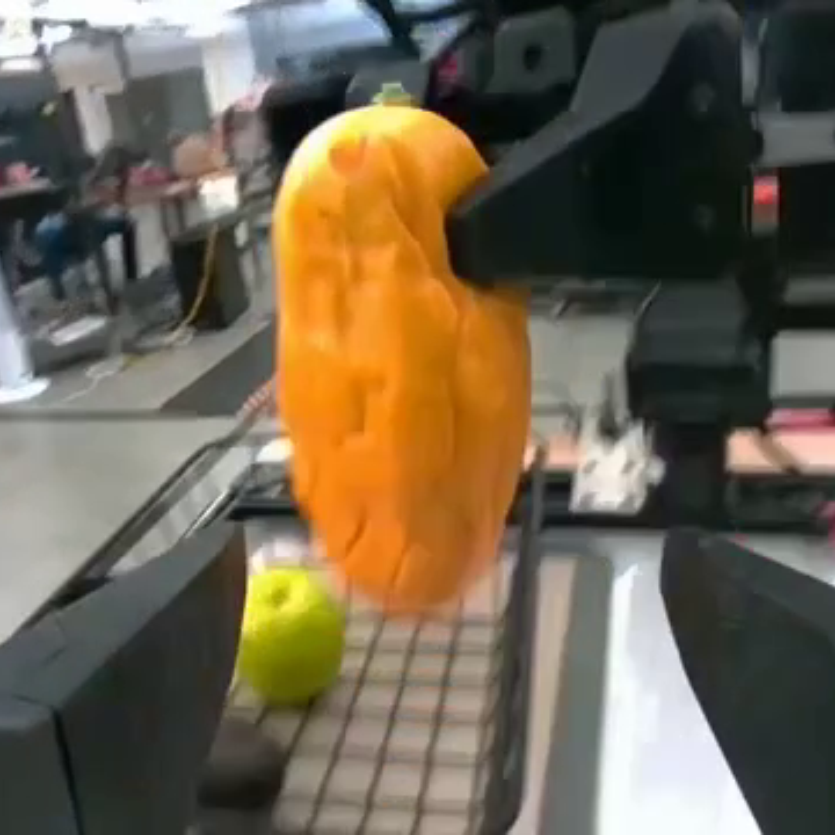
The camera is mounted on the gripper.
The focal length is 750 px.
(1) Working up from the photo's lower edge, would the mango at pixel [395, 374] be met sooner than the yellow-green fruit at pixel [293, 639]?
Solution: No
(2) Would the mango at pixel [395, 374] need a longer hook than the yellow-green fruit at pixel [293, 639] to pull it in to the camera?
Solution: No
